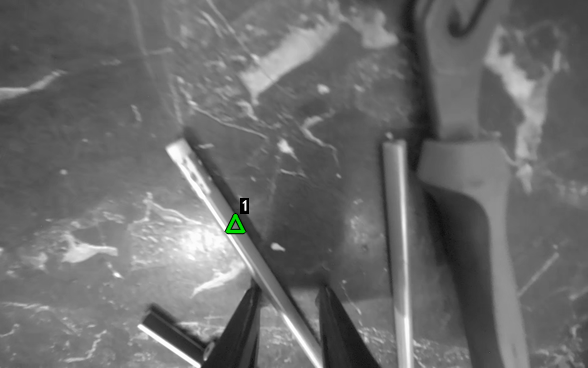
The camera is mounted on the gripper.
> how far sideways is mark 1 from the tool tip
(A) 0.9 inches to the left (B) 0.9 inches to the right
(A)
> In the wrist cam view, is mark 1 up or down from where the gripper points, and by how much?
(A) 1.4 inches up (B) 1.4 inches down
(A)
